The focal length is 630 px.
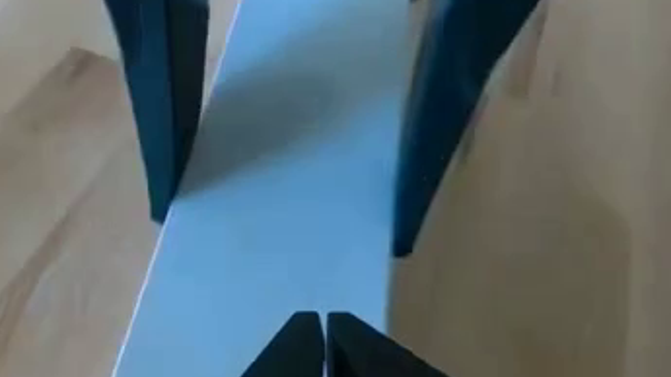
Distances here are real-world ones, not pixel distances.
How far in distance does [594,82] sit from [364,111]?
0.161 meters

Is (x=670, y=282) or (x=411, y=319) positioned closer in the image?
(x=411, y=319)

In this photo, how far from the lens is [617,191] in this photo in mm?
249

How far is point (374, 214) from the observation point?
14.6cm

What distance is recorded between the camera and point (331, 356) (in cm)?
9.1

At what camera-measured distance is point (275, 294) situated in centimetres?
12.8

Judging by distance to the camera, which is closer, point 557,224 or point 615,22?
point 557,224

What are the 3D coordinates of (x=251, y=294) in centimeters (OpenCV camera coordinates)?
(-1.7, 2.2, 12.8)

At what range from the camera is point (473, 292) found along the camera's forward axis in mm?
207

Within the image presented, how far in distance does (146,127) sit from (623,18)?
0.879 feet

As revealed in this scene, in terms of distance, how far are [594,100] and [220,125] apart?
0.185m

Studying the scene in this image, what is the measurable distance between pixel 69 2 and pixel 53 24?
16 mm

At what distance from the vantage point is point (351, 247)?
0.457 ft

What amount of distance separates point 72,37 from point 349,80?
137 millimetres

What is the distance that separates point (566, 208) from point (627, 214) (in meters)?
0.023

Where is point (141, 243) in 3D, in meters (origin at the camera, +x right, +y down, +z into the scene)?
(-0.062, 0.018, 0.196)

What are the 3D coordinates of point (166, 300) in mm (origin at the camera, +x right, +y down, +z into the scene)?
(-35, 23, 125)

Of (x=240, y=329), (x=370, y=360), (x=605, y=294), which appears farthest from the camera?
(x=605, y=294)

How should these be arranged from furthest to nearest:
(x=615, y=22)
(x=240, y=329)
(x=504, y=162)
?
(x=615, y=22)
(x=504, y=162)
(x=240, y=329)

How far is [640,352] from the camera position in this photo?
20.5 cm

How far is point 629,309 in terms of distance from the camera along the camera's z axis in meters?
0.214

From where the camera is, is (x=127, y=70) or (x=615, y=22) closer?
(x=127, y=70)

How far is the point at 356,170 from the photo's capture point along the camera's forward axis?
15.4cm
